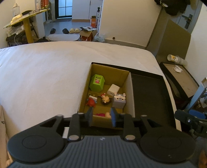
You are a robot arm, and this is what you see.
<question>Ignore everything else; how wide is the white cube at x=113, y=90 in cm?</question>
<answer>3.6 centimetres.</answer>
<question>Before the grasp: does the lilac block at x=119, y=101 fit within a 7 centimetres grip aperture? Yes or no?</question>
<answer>Yes.</answer>
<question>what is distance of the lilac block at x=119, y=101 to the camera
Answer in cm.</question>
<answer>31.6 centimetres.</answer>
